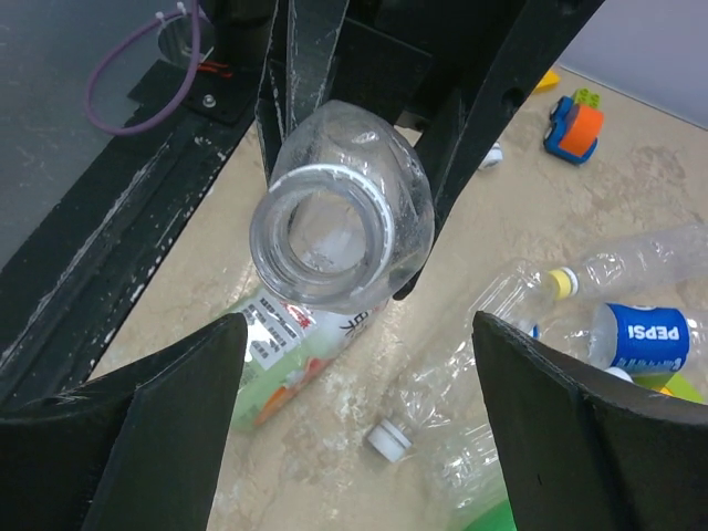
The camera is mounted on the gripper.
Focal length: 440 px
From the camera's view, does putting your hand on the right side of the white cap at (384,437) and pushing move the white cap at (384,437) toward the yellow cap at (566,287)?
No.

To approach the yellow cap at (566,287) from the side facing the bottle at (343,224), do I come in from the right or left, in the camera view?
Left.

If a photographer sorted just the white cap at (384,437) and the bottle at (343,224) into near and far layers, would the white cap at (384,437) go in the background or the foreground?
The background.

